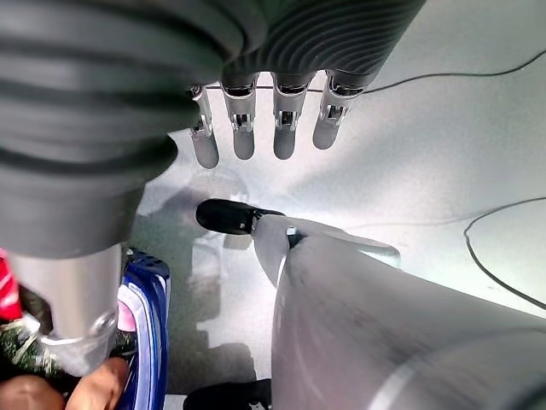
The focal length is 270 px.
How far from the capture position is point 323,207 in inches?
24.12

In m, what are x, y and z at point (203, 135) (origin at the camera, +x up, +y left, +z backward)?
(0.049, 0.033, -0.165)

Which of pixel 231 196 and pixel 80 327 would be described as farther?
pixel 231 196

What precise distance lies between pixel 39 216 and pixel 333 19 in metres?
0.07

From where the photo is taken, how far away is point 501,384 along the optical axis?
0.06m

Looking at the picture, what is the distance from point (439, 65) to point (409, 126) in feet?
0.53

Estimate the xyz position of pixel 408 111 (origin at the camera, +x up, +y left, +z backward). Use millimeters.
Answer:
(241, -344, -626)

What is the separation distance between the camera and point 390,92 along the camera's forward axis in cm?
62.0

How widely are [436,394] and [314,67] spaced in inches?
3.64

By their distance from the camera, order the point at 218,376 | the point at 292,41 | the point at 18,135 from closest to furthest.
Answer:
the point at 18,135 → the point at 292,41 → the point at 218,376

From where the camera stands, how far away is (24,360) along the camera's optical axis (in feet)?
1.15

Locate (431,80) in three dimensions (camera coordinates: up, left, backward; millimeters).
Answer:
(314, -400, -630)

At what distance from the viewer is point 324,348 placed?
10.5cm

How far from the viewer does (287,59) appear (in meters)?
0.07

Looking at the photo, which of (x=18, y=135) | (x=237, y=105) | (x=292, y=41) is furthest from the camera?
(x=237, y=105)

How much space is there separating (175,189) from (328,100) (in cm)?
49.5

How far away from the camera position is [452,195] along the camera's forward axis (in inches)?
25.12

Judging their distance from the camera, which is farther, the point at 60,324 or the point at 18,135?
the point at 60,324

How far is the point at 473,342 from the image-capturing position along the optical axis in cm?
7.2

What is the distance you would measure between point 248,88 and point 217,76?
0.09 metres

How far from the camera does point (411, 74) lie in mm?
624
